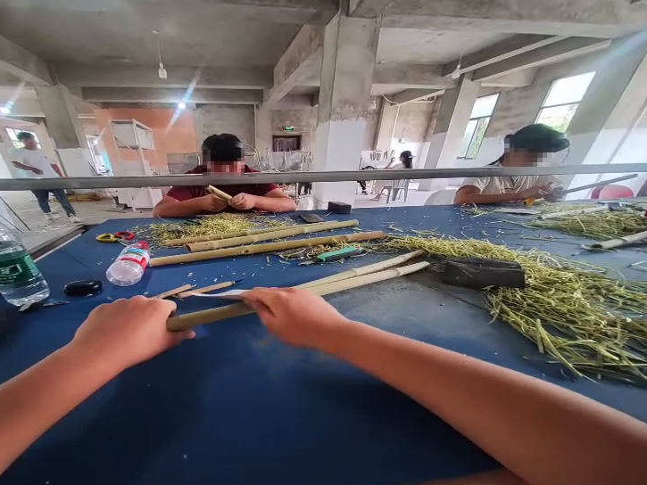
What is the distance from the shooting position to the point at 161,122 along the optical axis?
271.05 inches

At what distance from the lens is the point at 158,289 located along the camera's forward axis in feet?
1.576

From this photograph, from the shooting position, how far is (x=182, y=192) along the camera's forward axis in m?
1.250

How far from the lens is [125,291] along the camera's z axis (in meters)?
0.466

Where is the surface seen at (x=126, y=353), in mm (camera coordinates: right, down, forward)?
(-194, 148, 234)

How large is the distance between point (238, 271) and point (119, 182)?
75.0 cm

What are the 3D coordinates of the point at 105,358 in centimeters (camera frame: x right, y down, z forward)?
(-20.4, 14.6, 21.7)

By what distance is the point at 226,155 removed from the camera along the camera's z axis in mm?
1205

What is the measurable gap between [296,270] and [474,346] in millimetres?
346

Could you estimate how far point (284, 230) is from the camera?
2.882ft

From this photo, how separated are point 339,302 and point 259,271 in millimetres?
207

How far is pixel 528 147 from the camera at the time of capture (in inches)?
68.14

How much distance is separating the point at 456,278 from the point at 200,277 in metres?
0.516

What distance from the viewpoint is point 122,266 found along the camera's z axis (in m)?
0.493

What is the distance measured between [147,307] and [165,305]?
22 millimetres

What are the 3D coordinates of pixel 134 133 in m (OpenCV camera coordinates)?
(-3.145, -2.445, 4.301)

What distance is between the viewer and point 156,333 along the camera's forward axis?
269mm
